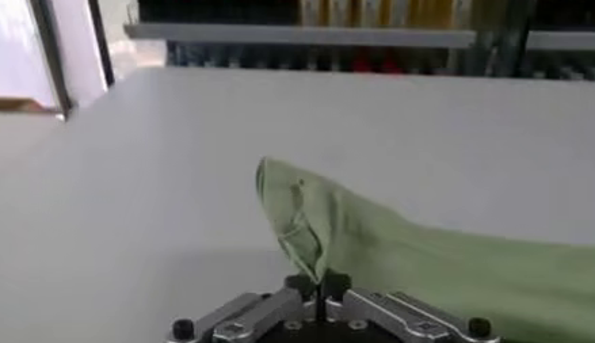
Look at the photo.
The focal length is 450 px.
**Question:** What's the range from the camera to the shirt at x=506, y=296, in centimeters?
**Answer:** 27.9 centimeters

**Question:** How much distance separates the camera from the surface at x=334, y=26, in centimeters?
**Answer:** 110.8 centimeters

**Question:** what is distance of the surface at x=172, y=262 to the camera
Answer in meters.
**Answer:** 0.313 meters

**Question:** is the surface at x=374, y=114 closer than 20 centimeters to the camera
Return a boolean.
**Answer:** false

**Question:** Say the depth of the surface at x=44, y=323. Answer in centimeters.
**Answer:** 26.7 centimeters

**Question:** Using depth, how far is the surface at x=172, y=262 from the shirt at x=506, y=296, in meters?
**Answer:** 0.221 meters

